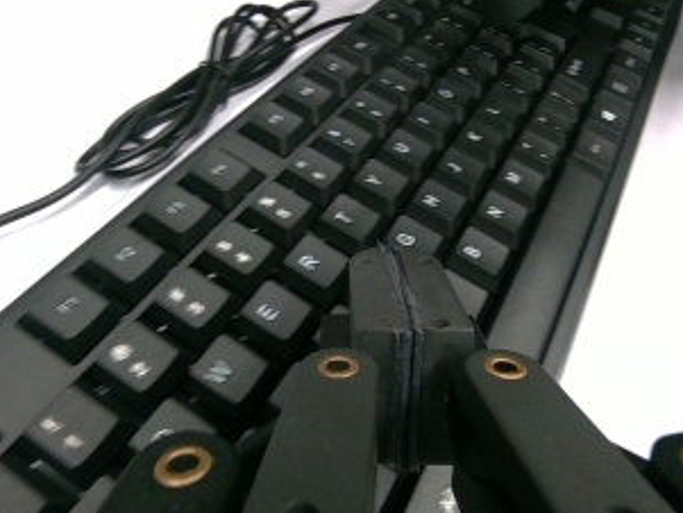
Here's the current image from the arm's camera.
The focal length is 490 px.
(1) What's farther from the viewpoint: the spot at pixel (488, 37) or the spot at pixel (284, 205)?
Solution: The spot at pixel (488, 37).
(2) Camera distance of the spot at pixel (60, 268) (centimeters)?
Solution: 12.9cm.
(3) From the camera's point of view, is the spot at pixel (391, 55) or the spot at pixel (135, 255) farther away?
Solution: The spot at pixel (391, 55).
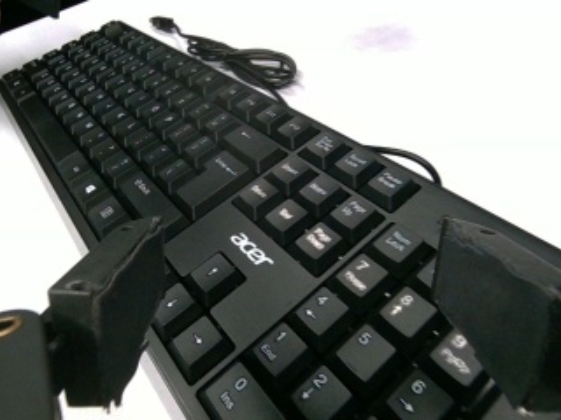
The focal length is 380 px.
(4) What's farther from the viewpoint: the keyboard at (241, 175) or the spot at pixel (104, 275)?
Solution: The keyboard at (241, 175).
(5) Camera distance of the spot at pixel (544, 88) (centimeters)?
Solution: 21.7cm.
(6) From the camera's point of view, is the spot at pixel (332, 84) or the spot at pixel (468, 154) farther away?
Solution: The spot at pixel (332, 84).
